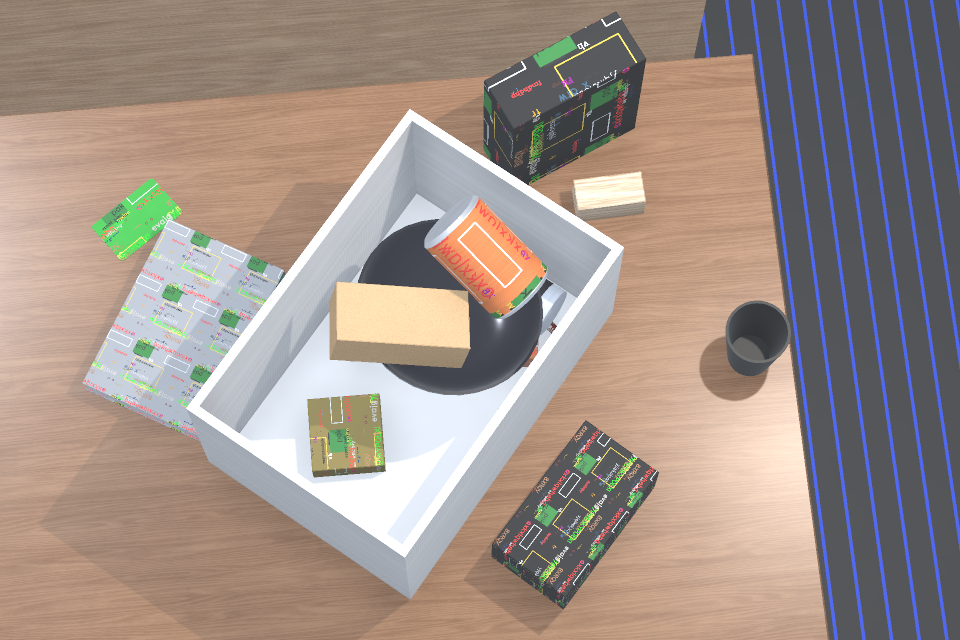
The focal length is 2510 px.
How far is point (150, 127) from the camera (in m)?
2.762
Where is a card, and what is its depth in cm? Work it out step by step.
Position in the image: (136, 219)
Edges: (107, 243), (167, 195)
Size in pixels = √((167 − 107)² + (243 − 195)²) = 77 px
Real size ≈ 8.4 cm
Depth = focal length × real size ÷ size in pixels = 2510 × 8.4 ÷ 77 = 273.8 cm
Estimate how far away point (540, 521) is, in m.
2.565
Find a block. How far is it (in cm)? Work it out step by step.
Position in the image: (609, 196)
Edges: (574, 200), (643, 192)
Size in pixels = √((643 − 574)² + (200 − 192)²) = 69 px
Real size ≈ 7.5 cm
Depth = focal length × real size ÷ size in pixels = 2510 × 7.5 ÷ 69 = 272.8 cm
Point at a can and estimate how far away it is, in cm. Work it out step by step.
Position in the image: (486, 257)
Edges: (444, 215), (528, 299)
Size in pixels = √((528 − 444)² + (299 − 215)²) = 119 px
Real size ≈ 12.0 cm
Depth = focal length × real size ÷ size in pixels = 2510 × 12.0 ÷ 119 = 253.1 cm
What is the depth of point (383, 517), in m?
2.632
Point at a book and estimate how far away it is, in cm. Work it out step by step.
Position in the image: (179, 324)
Edges: (139, 413), (227, 245)
Size in pixels = √((227 − 139)² + (413 − 245)²) = 190 px
Real size ≈ 20.6 cm
Depth = focal length × real size ÷ size in pixels = 2510 × 20.6 ÷ 190 = 272.1 cm
